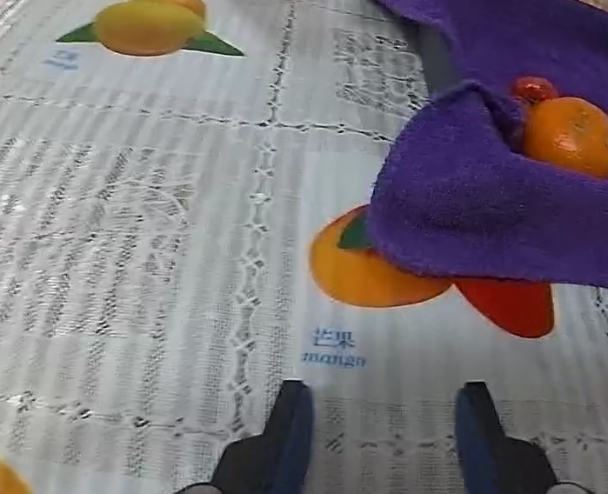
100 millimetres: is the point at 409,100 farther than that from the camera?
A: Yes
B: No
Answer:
A
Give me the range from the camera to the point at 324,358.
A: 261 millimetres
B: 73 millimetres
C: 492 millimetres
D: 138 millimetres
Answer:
D
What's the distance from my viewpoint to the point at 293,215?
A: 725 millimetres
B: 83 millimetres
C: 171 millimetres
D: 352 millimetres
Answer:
C
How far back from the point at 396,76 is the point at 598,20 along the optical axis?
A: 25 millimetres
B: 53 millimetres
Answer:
B
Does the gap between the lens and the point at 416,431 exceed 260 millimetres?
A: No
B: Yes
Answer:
A
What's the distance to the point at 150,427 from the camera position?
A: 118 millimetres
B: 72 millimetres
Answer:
A
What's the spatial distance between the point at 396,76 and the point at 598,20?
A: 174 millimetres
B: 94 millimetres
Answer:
A
